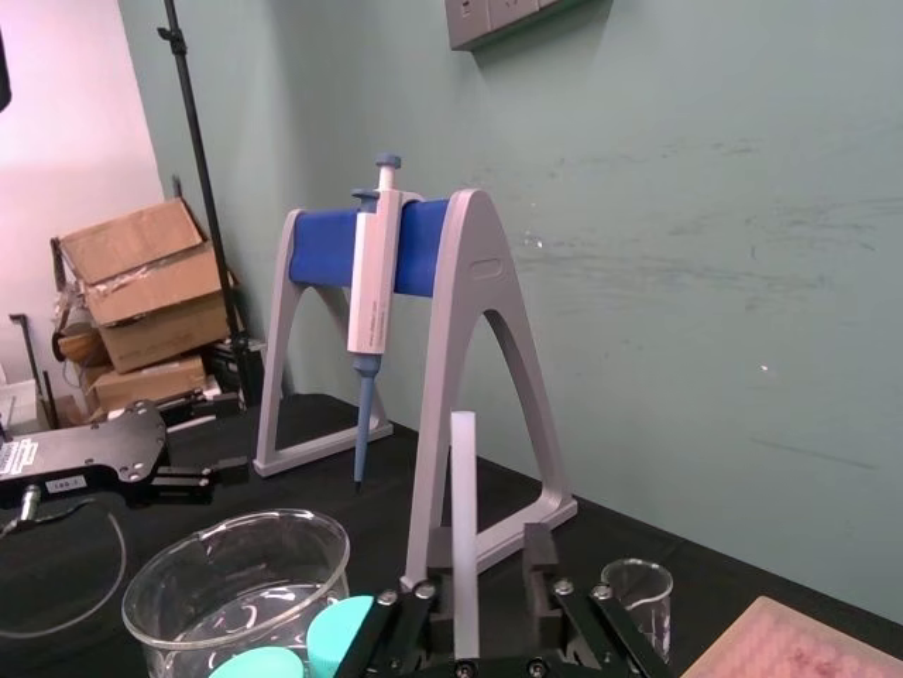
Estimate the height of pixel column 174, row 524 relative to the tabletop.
0.0 cm.
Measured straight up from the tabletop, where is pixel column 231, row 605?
8.1 cm.
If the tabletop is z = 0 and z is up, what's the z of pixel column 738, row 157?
28.3 cm.
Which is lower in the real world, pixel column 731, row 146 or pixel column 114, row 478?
Pixel column 114, row 478.
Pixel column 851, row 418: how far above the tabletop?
2.1 cm.
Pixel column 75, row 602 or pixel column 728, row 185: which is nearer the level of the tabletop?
Pixel column 75, row 602.
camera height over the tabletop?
26.3 cm.
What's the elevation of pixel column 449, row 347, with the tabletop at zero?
17.3 cm.
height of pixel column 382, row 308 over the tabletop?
19.3 cm.
